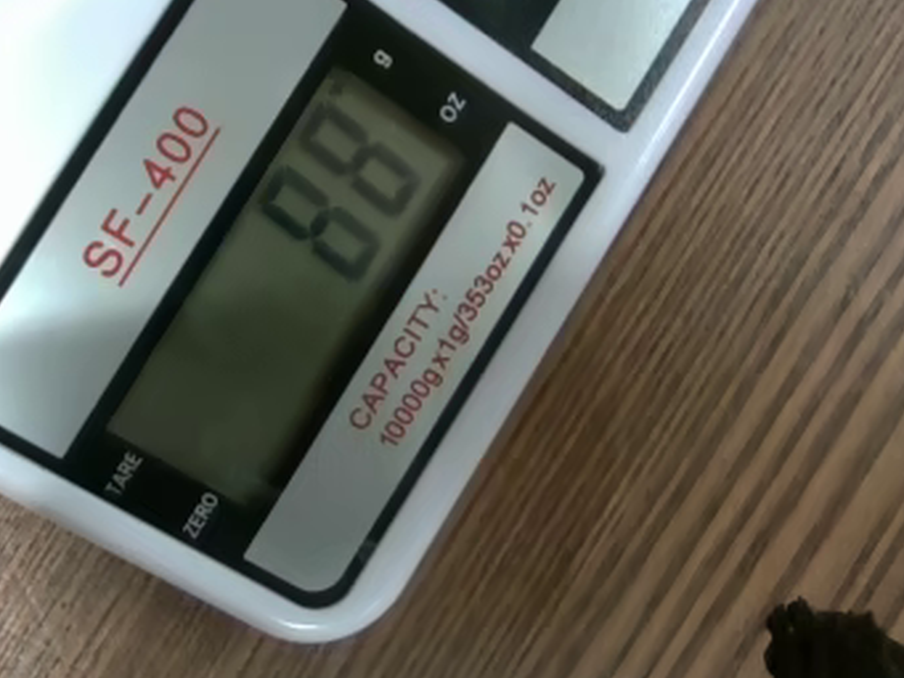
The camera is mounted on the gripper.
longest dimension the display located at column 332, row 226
about 51 millimeters
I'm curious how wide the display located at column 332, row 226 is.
about 20 millimeters
